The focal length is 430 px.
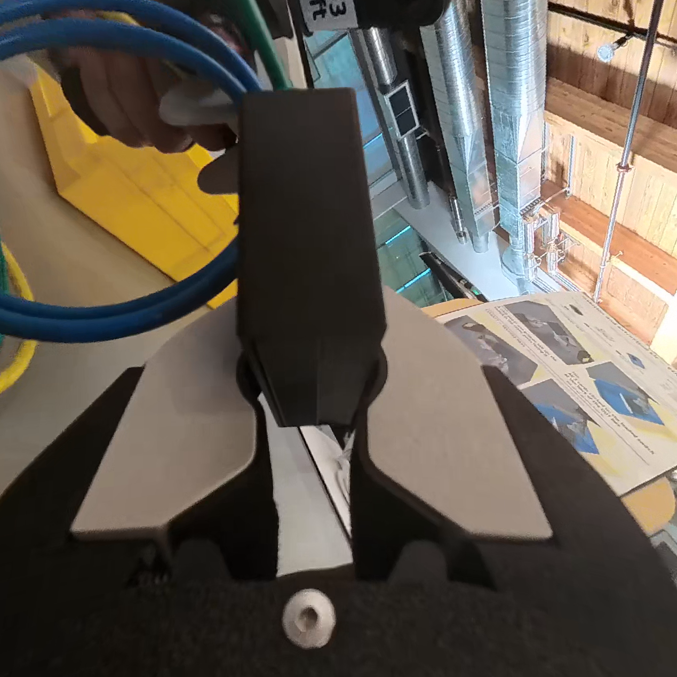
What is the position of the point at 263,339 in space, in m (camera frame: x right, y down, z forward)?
(-0.012, 0.000, 0.067)

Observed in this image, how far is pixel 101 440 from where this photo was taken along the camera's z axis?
0.073 m

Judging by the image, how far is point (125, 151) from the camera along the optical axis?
318mm

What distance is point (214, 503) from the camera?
0.066 meters

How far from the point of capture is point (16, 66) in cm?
41.5

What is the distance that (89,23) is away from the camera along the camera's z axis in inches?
4.15

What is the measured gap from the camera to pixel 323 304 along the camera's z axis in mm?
68

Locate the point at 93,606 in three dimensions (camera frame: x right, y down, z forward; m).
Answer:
(-0.031, 0.033, 0.053)

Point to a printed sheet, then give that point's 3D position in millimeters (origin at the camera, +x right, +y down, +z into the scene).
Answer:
(577,391), at (286, 63, 548)

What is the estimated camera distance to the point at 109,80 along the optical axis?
0.195m

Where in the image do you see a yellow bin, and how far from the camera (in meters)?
[133,197], 0.352 meters

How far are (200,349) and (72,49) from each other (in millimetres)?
204

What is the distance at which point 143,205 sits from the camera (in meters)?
0.363

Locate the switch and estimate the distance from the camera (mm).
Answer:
[300,225], 71 mm
